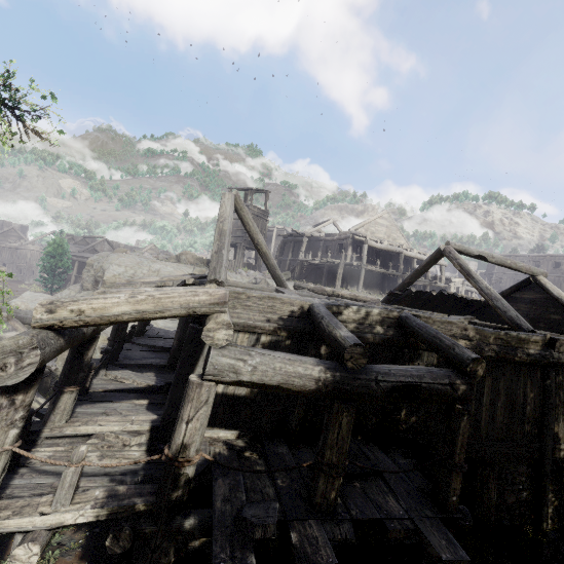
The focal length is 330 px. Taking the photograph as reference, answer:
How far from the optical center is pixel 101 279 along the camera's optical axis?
2996cm

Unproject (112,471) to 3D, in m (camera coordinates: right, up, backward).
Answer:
(-2.77, -3.10, -5.63)

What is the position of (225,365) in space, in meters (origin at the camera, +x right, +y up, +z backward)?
(-0.80, -1.18, -4.77)

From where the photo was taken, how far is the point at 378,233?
32376 mm

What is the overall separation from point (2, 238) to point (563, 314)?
77.7 m

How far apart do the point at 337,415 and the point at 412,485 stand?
2481 mm

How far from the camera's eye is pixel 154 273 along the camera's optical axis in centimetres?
2620

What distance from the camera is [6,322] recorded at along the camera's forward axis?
48.6ft

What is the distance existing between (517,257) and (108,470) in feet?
186

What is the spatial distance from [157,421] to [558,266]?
56.1 m

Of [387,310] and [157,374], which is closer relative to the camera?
[387,310]

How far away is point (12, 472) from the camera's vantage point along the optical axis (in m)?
5.39

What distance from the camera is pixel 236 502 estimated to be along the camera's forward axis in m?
4.99

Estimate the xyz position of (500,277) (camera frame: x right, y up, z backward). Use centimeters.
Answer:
(3359, 65, -4858)

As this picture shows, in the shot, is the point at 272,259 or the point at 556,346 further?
the point at 272,259

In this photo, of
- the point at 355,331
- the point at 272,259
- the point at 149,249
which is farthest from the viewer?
the point at 149,249

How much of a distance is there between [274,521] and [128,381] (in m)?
6.47

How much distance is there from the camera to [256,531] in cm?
400

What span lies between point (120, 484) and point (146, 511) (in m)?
0.90

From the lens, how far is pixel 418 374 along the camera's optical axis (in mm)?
5478

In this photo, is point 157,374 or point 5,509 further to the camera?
point 157,374

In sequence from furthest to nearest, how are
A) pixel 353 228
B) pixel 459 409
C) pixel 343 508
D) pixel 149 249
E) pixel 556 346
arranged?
pixel 149 249 > pixel 353 228 > pixel 556 346 > pixel 459 409 > pixel 343 508

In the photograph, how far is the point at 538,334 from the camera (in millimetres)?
9122
